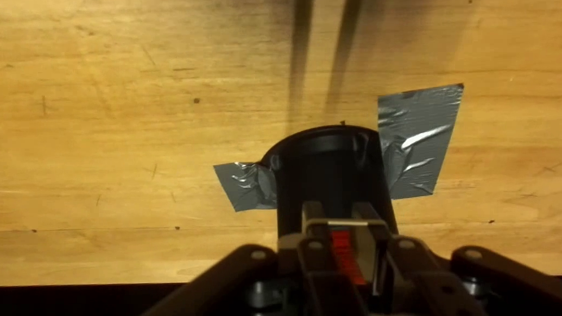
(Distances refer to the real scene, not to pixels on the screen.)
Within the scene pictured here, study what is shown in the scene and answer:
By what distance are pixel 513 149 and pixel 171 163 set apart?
24.8cm

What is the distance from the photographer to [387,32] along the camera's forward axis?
0.209 m

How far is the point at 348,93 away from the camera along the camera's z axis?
0.794 feet

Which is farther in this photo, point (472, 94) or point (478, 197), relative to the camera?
point (478, 197)

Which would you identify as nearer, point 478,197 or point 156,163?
point 156,163

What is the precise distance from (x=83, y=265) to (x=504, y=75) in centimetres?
43.7

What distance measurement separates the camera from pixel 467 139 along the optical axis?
28.3cm

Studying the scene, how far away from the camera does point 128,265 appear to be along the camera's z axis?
17.34 inches

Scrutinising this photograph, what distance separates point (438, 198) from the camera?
1.136 feet

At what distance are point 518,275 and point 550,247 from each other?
40.1cm

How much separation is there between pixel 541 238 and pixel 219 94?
0.373 meters

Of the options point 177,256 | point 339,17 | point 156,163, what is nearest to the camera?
point 339,17

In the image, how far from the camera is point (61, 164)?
0.286 metres

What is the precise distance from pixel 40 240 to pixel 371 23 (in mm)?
368

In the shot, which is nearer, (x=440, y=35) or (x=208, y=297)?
(x=208, y=297)

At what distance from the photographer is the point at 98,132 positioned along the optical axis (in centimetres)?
25.9

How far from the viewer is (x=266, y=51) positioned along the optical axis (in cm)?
21.4

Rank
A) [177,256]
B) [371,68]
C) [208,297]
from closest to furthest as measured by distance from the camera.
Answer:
[208,297] < [371,68] < [177,256]

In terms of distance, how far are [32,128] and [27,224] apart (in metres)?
0.150

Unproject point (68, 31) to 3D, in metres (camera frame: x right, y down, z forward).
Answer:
(-0.106, -0.064, 0.198)

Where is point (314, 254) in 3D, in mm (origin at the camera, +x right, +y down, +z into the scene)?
(10, 29, 120)

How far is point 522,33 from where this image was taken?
21.4 centimetres

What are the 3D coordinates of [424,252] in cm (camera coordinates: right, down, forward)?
(4.4, 2.9, 12.4)
